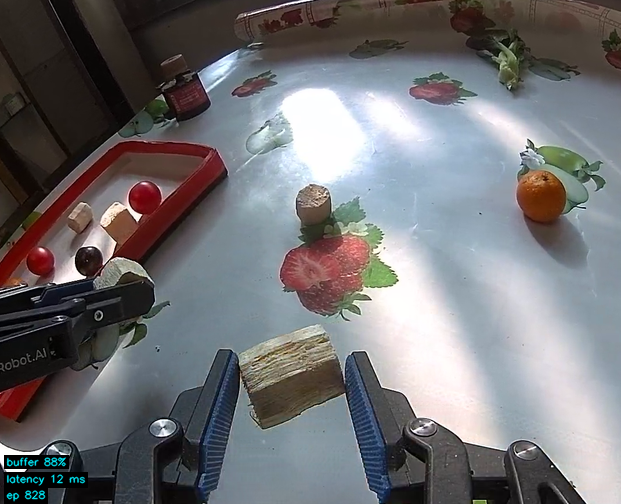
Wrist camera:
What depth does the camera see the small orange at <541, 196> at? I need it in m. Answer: ~0.193 m
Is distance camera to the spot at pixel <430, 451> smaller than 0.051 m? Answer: nope
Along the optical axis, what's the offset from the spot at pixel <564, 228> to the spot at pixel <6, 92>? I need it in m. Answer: ~1.103 m
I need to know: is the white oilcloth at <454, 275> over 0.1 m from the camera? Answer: yep
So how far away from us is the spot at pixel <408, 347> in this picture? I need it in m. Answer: ~0.178 m
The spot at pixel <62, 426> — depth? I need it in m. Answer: ~0.186 m
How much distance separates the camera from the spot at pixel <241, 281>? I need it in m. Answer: ~0.236 m
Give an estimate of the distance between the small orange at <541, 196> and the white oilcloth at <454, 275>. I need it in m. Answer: ~0.081 m
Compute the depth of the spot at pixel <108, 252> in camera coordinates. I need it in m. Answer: ~0.296 m
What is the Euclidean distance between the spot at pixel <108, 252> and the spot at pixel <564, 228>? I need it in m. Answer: ~0.375 m
